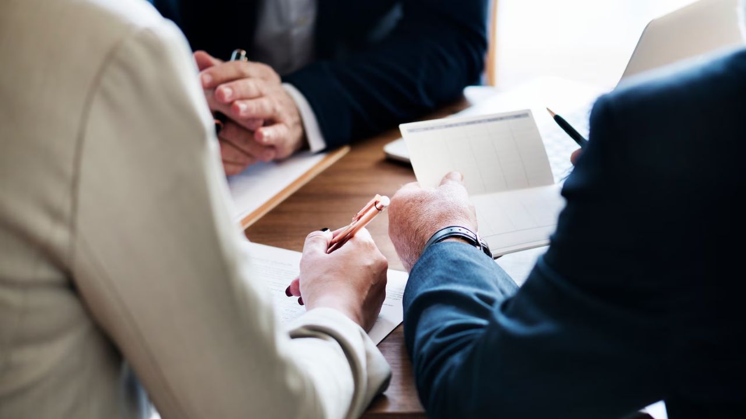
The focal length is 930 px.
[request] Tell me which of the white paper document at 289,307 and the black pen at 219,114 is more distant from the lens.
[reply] the black pen
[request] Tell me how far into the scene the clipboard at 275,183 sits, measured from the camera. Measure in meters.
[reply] 1.311 meters
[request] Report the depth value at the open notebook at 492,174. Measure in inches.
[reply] 47.8 inches
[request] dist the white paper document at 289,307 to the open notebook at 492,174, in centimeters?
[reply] 34.5 centimeters
